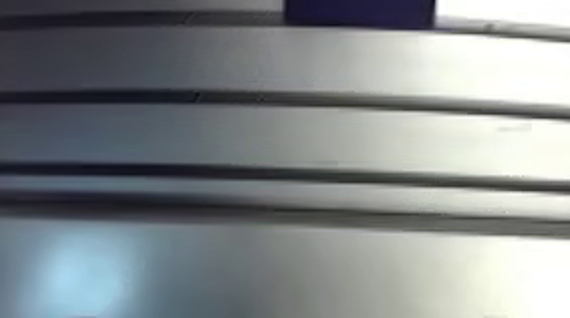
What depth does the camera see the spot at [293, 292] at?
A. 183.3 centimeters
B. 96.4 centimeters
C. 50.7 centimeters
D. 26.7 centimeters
C

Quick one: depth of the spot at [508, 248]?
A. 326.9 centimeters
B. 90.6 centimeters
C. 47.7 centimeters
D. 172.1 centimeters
C

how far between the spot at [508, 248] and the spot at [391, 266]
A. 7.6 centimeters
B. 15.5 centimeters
A

